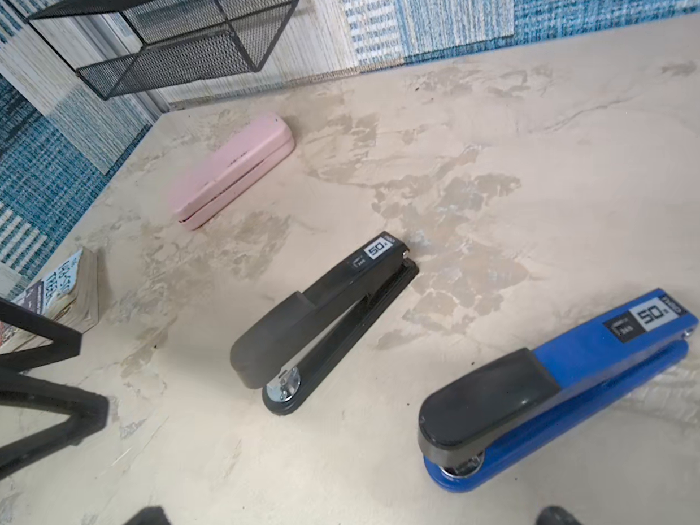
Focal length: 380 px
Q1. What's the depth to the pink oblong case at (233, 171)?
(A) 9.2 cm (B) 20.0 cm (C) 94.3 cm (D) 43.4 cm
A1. D

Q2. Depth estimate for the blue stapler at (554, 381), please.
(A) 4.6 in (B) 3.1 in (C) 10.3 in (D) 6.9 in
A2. D

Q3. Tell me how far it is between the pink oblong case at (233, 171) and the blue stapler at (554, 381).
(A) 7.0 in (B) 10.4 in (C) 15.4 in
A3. C

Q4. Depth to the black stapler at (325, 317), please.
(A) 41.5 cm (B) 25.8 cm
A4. B

